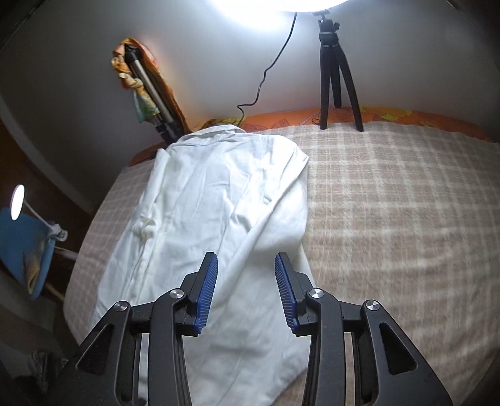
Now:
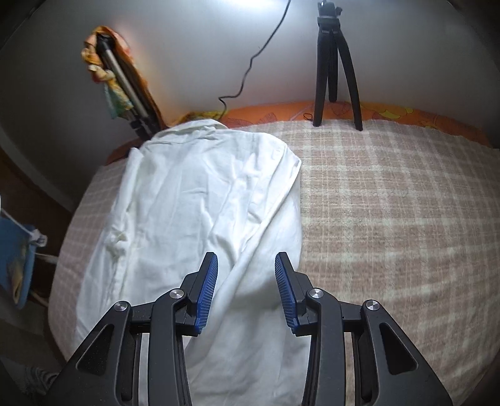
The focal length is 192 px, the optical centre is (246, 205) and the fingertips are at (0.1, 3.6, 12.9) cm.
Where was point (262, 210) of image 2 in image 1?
[275, 194]
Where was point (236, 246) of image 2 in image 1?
[254, 222]
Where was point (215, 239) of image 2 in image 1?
[236, 218]
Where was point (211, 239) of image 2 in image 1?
[233, 218]
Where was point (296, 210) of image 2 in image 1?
[303, 194]
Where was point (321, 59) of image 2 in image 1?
[323, 70]
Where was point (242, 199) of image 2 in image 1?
[258, 187]
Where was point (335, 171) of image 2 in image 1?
[337, 165]
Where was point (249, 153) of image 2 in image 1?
[264, 152]
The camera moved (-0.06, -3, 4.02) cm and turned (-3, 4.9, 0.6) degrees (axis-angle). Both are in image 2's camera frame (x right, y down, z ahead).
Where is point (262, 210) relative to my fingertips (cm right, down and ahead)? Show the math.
Match in image 1: (275, 194)
Lens distortion: small
Without the rotation = (275, 194) rotated by (3, -4.9, -0.6) degrees = (258, 184)
Disparity in y = 184 − 210 = -26 px
Pixels from centre = 184 − 205 = -21 px
Depth = (focal length × move down − pixels from centre × move ahead) ÷ disparity = (192 × (-3) − (-21) × 4.02) ÷ (-26) = (-576 − (-84.42)) ÷ (-26) = -491.58 ÷ (-26) = 18.9 cm
Right of the camera = (x − centre x) × depth ÷ focal length = (262 − 246) × 18.9 ÷ 192 = 1.6 cm
Down from the camera = (y − centre y) × depth ÷ focal length = (210 − 205) × 18.9 ÷ 192 = 0.5 cm
From the fingertips = (right, down, depth) − fingertips = (1.6, 0.5, 18.9) − (0.1, 3.6, 12.9) = (1.5, -3.1, 6.0) cm
Between the fingers? no
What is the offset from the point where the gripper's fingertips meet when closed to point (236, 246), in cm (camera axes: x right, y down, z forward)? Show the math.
Match in image 1: (254, 222)
Lens distortion: small
Without the rotation = (254, 222) rotated by (3, -4.9, -0.6) degrees = (238, 212)
Disparity in y = 212 − 246 = -34 px
Pixels from centre = 212 − 205 = 7 px
Depth = (focal length × move down − pixels from centre × move ahead) ÷ disparity = (192 × (-3) − 7 × 4.02) ÷ (-34) = (-576 − 28.14) ÷ (-34) = -604.14 ÷ (-34) = 17.8 cm
Right of the camera = (x − centre x) × depth ÷ focal length = (236 − 246) × 17.8 ÷ 192 = -0.9 cm
Down from the camera = (y − centre y) × depth ÷ focal length = (246 − 205) × 17.8 ÷ 192 = 3.8 cm
From the fingertips = (right, down, depth) − fingertips = (-0.9, 3.8, 17.8) − (0.1, 3.6, 12.9) = (-1.0, 0.2, 4.9) cm
Between the fingers? no
